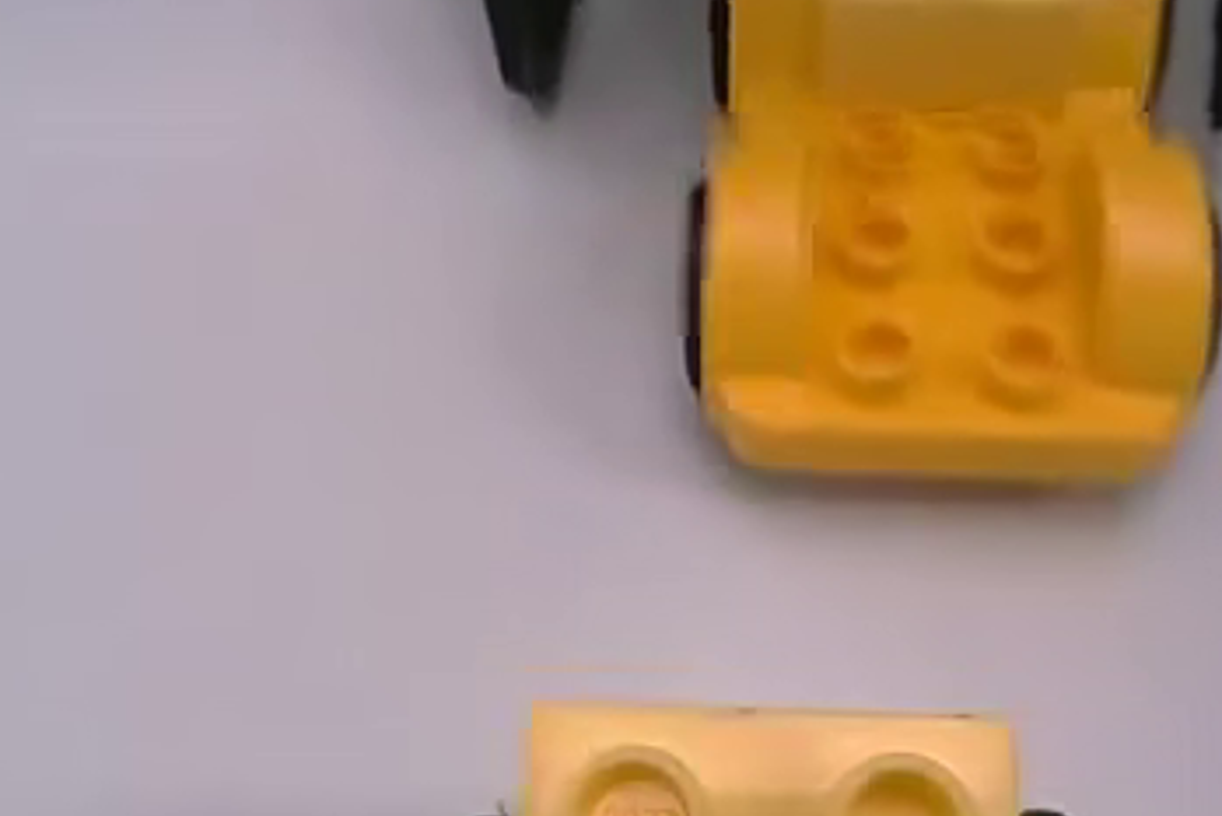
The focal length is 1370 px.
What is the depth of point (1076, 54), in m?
0.163
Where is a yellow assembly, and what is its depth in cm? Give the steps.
Position in the image: (954, 278)
Endpoints: (716, 147), (1188, 147)
Apparent size = 1188 - 716 = 472 px
Real size ≈ 5.4 cm
Depth = focal length · real size / apparent size = 1370 · 5.4 / 472 = 15.7 cm
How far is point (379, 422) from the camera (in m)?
0.173
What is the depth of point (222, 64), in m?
0.209
